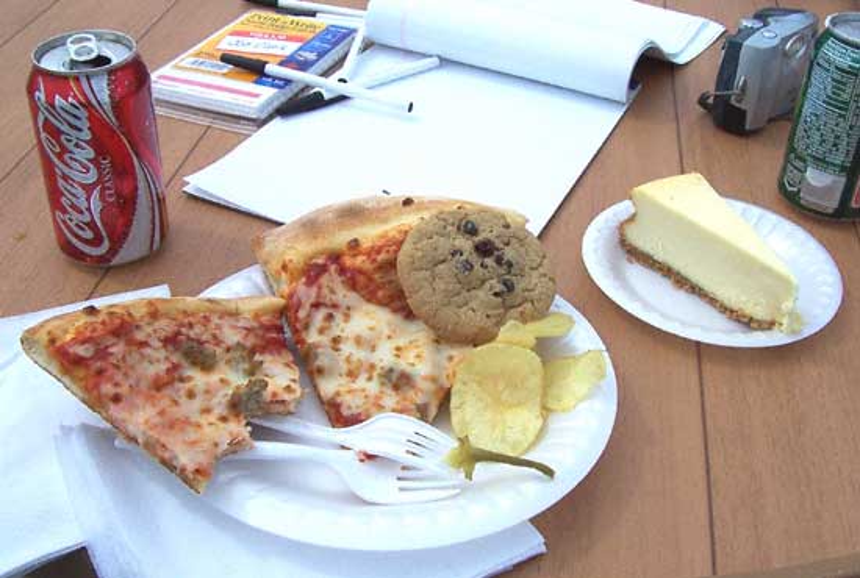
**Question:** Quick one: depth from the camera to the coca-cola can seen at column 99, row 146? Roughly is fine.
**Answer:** 71 centimetres.

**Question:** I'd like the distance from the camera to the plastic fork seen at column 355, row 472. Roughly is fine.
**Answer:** 62 centimetres.

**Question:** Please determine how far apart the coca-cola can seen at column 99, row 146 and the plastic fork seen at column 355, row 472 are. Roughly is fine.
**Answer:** 22 centimetres.

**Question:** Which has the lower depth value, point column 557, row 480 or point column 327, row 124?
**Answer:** Point column 557, row 480.

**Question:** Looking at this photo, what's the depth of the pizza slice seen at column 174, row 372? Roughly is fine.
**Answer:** 64 centimetres.

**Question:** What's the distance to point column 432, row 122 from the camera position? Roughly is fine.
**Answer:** 93 centimetres.

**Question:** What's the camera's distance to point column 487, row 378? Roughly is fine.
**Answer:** 65 centimetres.

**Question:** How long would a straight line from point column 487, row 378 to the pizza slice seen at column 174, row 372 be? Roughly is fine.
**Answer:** 14 centimetres.

